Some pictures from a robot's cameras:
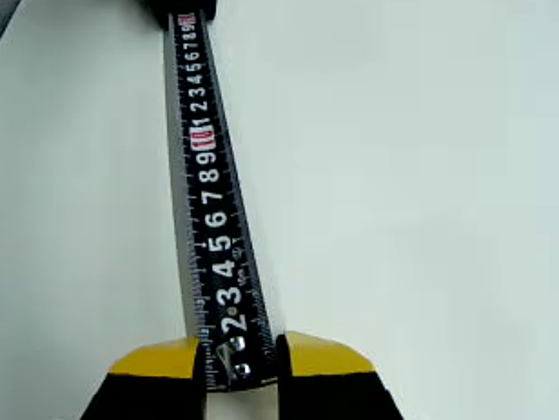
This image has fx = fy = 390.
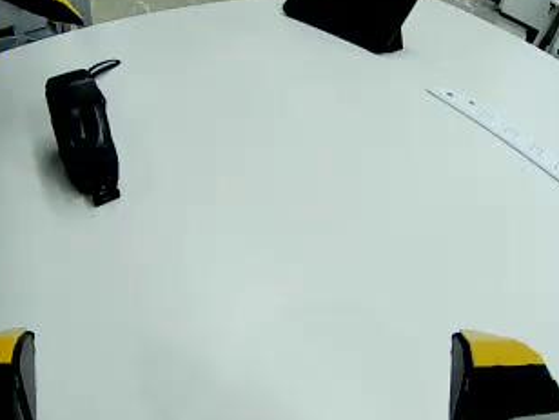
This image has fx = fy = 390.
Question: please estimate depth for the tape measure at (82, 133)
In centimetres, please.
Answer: Around 26.7 cm

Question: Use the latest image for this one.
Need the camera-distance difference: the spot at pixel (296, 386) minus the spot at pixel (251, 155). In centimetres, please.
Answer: Around -14.1 cm

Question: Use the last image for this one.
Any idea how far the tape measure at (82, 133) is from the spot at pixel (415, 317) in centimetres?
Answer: Around 28.0 cm

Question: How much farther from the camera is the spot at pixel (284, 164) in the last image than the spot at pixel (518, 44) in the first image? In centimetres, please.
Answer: 10.2 cm

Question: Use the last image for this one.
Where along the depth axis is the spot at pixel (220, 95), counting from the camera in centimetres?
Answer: Around 41.8 cm

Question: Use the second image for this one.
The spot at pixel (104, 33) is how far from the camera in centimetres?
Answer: Around 53.1 cm

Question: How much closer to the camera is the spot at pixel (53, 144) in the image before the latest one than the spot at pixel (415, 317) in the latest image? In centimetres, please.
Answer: 8.1 cm

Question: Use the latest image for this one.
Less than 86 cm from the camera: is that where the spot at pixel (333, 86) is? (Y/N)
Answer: Y

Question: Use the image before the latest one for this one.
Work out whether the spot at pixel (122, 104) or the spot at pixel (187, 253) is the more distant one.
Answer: The spot at pixel (122, 104)

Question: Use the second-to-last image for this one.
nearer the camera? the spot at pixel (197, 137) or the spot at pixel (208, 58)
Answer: The spot at pixel (197, 137)

